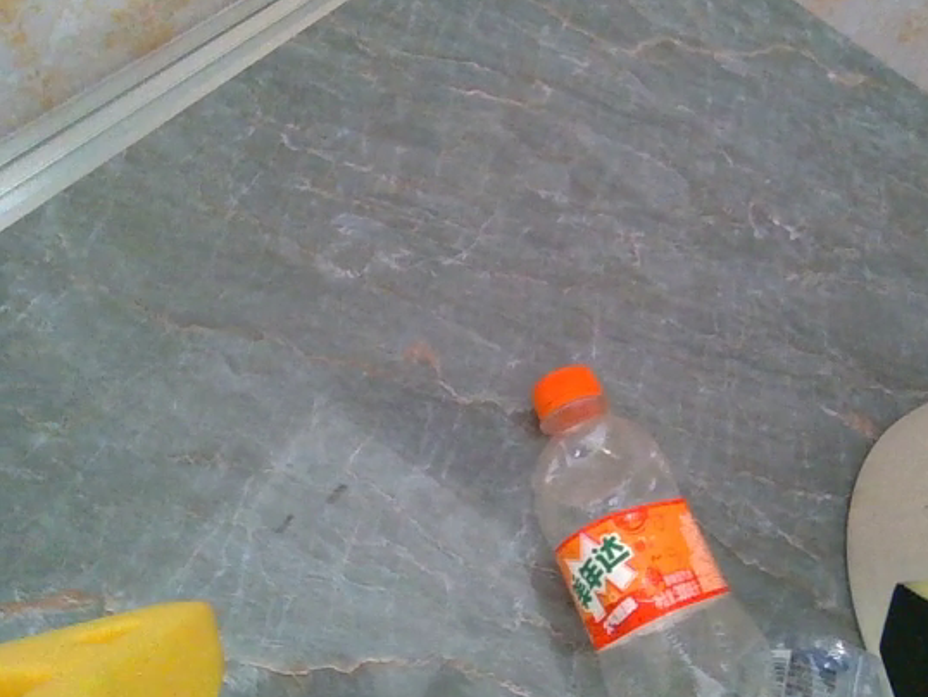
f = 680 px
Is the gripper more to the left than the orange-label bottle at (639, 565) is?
yes

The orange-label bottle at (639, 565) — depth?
0.247 m

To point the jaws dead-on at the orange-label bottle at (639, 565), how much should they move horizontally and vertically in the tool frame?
right: 0.033 m, down: 0.100 m

